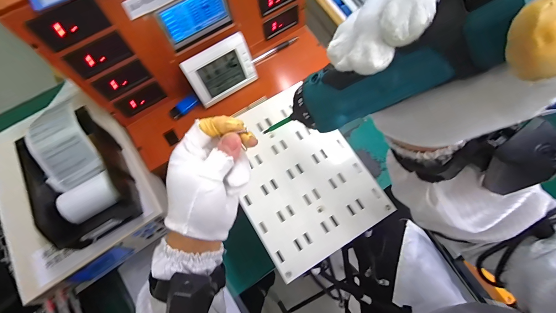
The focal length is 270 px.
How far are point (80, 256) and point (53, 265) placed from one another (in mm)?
32

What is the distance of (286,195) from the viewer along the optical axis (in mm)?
368

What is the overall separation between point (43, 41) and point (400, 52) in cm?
40.3

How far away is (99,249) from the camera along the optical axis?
1.256 feet

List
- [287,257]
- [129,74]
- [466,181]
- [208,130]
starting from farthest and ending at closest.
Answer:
[129,74] > [287,257] > [208,130] > [466,181]

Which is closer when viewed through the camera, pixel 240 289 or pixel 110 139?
pixel 110 139

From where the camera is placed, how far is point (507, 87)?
0.123 meters

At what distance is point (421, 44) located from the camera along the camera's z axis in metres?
0.128

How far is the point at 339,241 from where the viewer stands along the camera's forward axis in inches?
13.74

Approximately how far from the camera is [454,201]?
0.235 metres

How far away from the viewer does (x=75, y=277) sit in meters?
0.387

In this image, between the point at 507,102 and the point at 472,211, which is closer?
the point at 507,102

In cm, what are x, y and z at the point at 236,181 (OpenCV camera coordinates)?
(-4.1, 2.5, 26.2)

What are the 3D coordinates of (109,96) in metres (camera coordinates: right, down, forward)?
(-0.266, -0.094, 0.421)

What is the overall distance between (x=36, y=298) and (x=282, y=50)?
21.70 inches

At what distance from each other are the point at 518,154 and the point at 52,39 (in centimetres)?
47.3

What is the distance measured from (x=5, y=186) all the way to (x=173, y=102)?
0.967ft

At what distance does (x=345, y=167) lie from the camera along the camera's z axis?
376 mm

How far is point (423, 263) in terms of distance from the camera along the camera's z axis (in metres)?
0.542

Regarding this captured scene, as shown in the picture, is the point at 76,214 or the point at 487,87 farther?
the point at 76,214

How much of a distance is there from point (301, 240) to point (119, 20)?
375 mm

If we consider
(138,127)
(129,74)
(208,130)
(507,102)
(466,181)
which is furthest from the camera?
(138,127)

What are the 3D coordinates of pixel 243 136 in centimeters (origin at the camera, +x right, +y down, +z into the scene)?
(-3.3, -2.0, 25.5)
